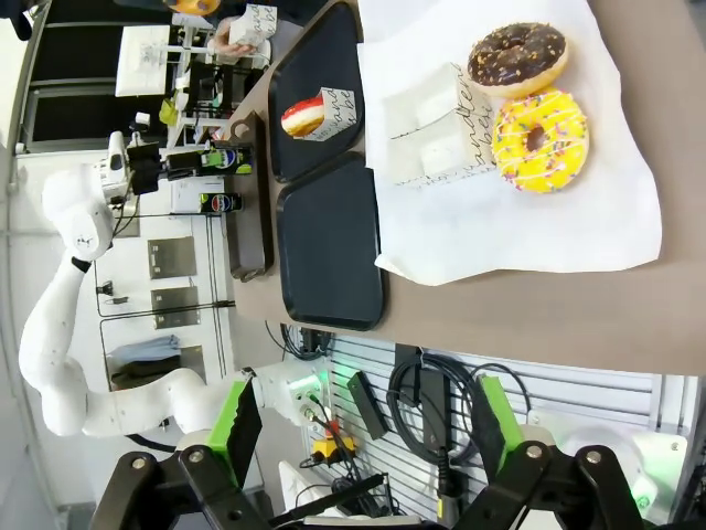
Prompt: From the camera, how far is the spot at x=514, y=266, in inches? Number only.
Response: 14.3

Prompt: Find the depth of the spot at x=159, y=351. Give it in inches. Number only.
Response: 121.1

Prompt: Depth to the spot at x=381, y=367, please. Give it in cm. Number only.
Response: 69.9

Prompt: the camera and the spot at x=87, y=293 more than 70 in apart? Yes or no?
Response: Yes

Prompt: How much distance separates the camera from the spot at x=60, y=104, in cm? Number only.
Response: 275.7

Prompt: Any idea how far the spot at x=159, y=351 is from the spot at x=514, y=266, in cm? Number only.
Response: 327.7

